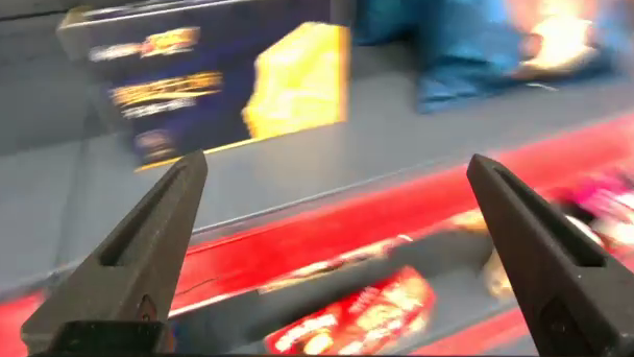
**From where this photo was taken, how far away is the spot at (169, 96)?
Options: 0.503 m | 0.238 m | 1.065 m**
0.238 m

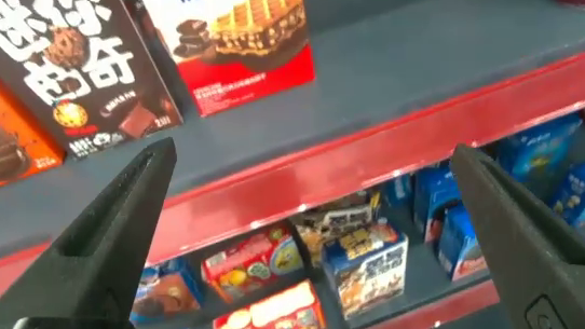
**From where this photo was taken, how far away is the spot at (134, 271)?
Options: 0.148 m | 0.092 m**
0.092 m

